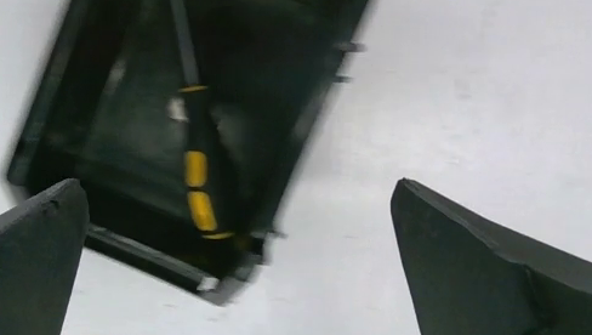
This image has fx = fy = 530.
(1) Distance of the surface at (170, 166) from the lens?
1) 49 cm 2) 30 cm 3) 11 cm 4) 18 cm
Solution: 2)
(2) How far does the surface at (482, 259) lie from the point of view of this shot?
1) 6 cm 2) 10 cm 3) 3 cm 4) 4 cm
Solution: 2)
(3) Compute the depth of the surface at (516, 257) in camera coordinates.
1) 17 cm 2) 9 cm 3) 5 cm
Solution: 2)
(4) How much further from the lens than the surface at (562, 323) is the surface at (51, 324)?
1) 4 cm 2) 8 cm
Solution: 1)
(5) is the surface at (415, 329) closer than 60 cm to the camera
1) Yes 2) No
Solution: 1)
(6) Does the surface at (541, 175) lie beyond 50 cm of the camera?
1) No 2) Yes
Solution: 1)
(7) Give the 3D distance separating the surface at (51, 324) and the surface at (170, 166).
1) 18 cm 2) 26 cm
Solution: 1)
